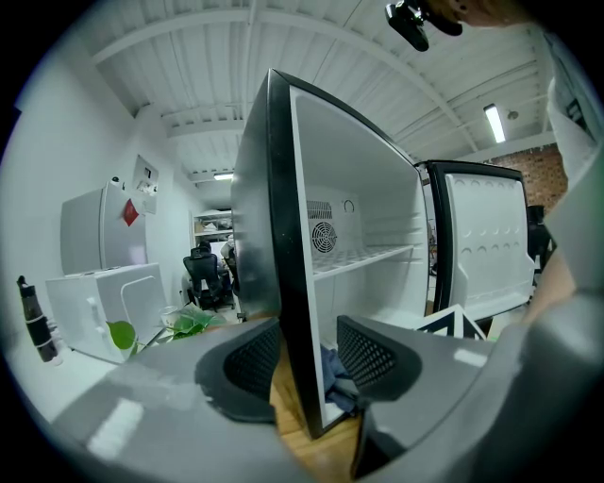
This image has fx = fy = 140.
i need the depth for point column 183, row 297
Somewhere near 1.977m.
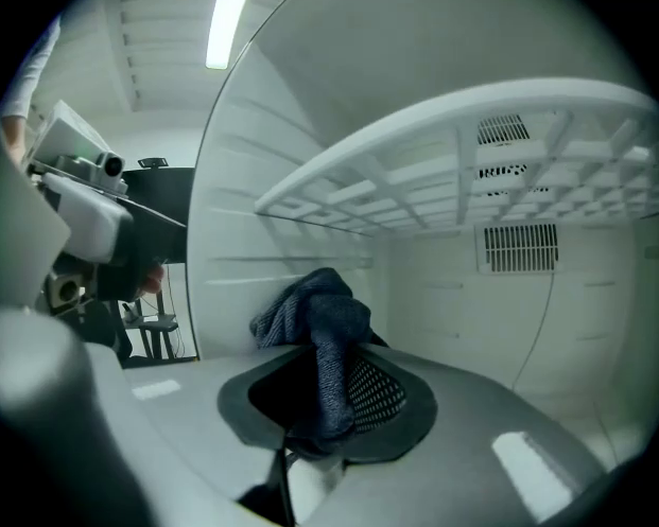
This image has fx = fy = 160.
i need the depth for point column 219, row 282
Somewhere near 0.078m.
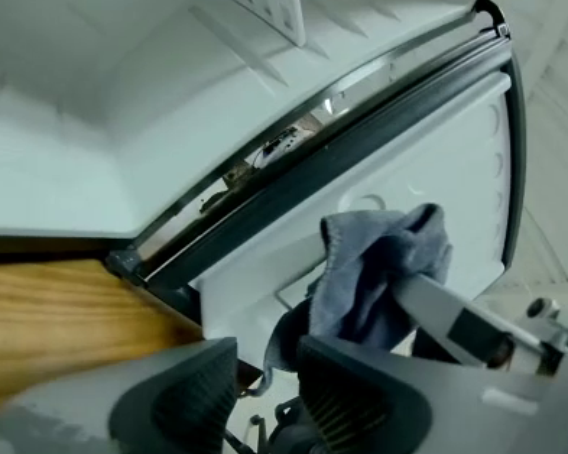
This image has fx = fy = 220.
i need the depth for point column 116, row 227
Somewhere near 0.156m.
